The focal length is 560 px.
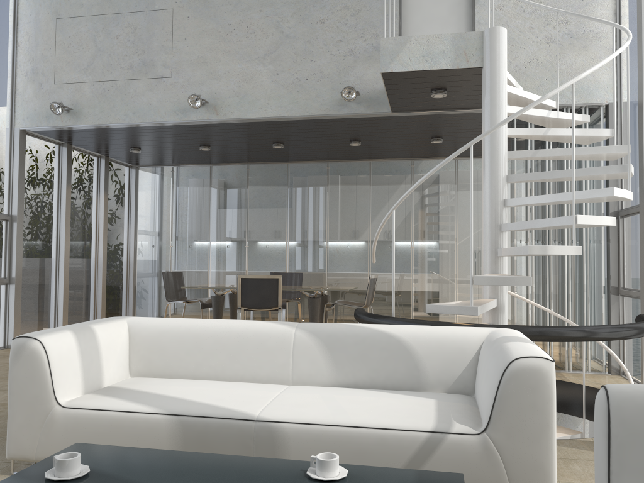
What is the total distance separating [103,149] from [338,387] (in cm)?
638

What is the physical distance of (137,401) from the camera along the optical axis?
276 centimetres

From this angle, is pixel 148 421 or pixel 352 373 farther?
pixel 352 373

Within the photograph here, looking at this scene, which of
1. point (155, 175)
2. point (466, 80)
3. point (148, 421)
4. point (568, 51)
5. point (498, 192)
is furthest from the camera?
point (155, 175)

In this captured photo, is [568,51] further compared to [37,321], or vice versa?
[37,321]

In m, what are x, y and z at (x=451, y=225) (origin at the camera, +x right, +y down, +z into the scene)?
(1.98, -0.25, 8.53)

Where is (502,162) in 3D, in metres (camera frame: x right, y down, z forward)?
(1.46, -0.64, 4.49)

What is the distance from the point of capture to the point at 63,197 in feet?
25.4

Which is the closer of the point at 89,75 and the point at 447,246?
the point at 89,75

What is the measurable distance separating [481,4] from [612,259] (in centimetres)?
293

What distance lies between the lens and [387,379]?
3.09 metres

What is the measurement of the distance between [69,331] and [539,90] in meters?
4.92

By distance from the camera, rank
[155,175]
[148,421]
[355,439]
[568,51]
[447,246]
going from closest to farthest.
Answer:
[355,439]
[148,421]
[568,51]
[447,246]
[155,175]

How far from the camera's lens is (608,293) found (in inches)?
219

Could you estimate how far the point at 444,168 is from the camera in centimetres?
857

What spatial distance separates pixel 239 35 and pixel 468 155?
3.87 meters

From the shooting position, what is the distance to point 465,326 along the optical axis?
11.6 ft

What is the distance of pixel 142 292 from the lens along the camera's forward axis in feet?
31.1

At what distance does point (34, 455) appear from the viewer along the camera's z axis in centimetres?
273

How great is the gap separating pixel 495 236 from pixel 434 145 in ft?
11.3

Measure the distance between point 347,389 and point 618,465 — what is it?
1586 millimetres

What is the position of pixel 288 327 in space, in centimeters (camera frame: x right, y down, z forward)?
(-20, 51, 331)

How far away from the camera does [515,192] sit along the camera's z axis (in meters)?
5.74
